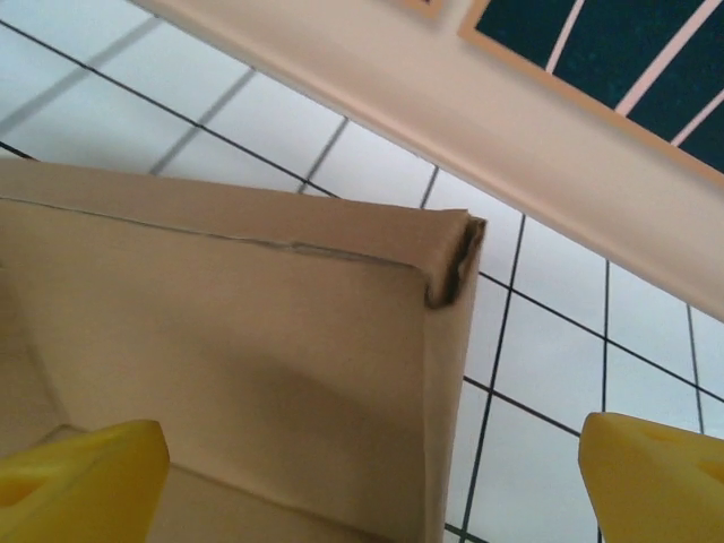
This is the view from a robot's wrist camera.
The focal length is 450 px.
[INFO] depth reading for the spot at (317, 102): 0.431 m
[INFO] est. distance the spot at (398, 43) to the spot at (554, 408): 0.336 m
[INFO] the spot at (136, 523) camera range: 0.084 m
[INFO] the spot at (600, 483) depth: 0.087 m
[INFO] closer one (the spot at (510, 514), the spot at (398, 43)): The spot at (510, 514)
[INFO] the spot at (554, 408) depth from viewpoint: 0.345 m
